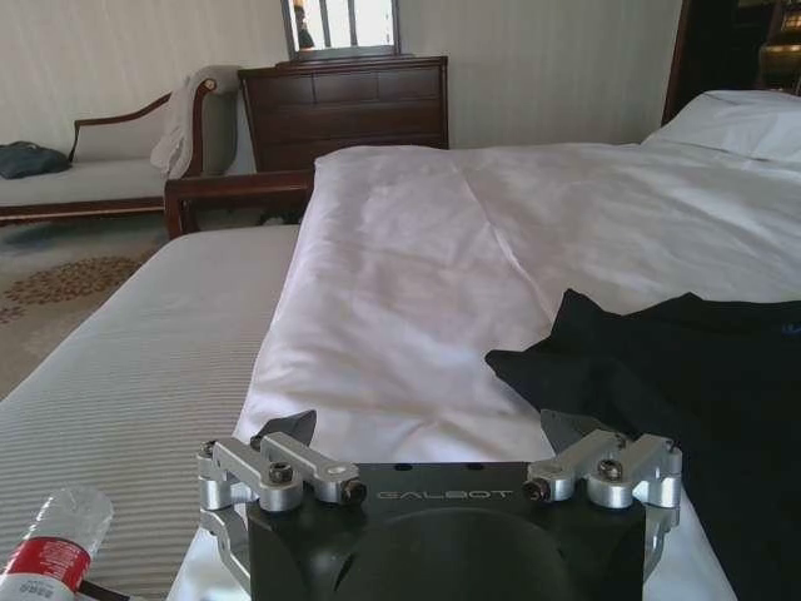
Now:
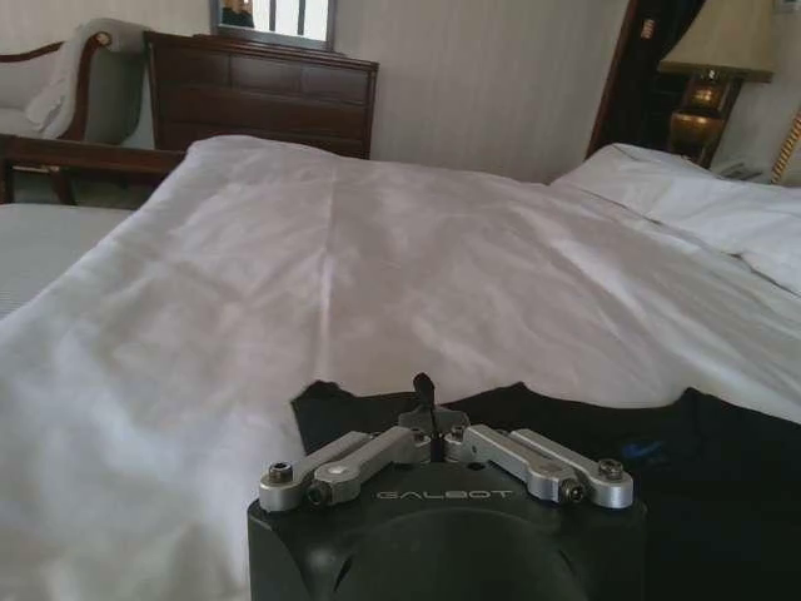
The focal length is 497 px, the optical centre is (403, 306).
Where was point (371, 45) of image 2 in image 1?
[434, 39]
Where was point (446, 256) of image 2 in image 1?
[583, 216]
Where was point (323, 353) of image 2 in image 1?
[537, 289]
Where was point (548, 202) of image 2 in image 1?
[649, 158]
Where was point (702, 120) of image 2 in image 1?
[795, 48]
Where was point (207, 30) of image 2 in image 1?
[286, 57]
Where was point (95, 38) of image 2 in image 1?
[203, 85]
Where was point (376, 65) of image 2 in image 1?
[445, 59]
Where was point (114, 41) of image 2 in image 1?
[218, 85]
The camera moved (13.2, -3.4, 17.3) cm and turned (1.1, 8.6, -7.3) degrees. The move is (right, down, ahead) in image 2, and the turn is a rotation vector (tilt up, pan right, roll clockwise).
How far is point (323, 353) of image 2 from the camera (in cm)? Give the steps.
In image 1: (537, 289)
Lens distortion: small
With the camera's turn undone = (537, 289) rotated by (-1.1, -8.6, 7.3) degrees = (460, 311)
Shift in x = 460 - 323 = 137 px
Pixels from centre = 460 - 403 = 57 px
Depth = (focal length · move right - pixels from centre · move ahead) / shift = (497 · 13.2 - 57 · 17.3) / 137 = (6560.4 - 986.1) / 137 = 5574.3 / 137 = 40.7 cm
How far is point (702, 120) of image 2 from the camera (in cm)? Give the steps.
In image 1: (795, 48)
Lens distortion: small
With the camera's turn undone = (795, 48) rotated by (-1.1, -8.6, 7.3) degrees = (708, 127)
Shift in y = 127 - 120 = 7 px, too small to triangulate
Depth by eye ≈ 210.2 cm
